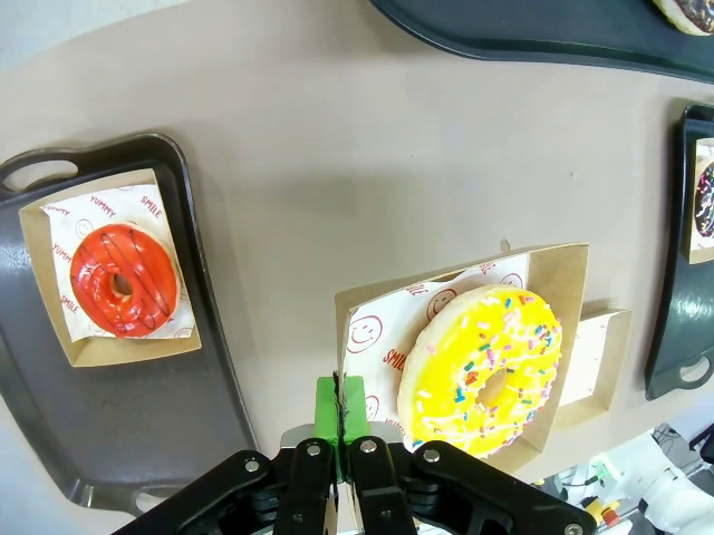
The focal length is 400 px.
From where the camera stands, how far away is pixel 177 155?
26.5 cm

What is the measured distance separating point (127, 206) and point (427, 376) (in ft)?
0.82

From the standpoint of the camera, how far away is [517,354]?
166 millimetres

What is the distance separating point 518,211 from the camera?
0.34m

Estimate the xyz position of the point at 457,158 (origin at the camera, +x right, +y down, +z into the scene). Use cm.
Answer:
(9.0, -9.8, 32.1)

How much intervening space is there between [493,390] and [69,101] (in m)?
0.37

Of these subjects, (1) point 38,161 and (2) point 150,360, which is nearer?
(1) point 38,161

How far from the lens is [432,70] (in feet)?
0.96

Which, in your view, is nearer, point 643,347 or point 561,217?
point 561,217

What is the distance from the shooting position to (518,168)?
1.083 ft

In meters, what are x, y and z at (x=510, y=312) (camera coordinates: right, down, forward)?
(0.067, 0.016, 0.161)

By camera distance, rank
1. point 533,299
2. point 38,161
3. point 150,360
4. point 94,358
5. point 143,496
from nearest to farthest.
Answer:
1. point 533,299
2. point 38,161
3. point 94,358
4. point 150,360
5. point 143,496

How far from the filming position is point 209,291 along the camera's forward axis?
0.31 meters

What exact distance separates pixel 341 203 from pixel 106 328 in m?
0.22

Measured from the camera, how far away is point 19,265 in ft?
0.95

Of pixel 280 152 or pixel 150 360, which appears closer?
pixel 280 152

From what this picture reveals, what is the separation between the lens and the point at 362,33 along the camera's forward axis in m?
0.28

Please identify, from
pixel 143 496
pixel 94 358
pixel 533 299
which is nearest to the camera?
pixel 533 299

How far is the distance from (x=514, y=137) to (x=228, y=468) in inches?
13.18

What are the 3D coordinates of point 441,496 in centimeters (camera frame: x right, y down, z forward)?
(2.3, 5.5, 8.9)

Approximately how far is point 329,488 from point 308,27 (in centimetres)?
30.5

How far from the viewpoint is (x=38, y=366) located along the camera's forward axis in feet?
1.05

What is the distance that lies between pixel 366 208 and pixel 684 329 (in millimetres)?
464
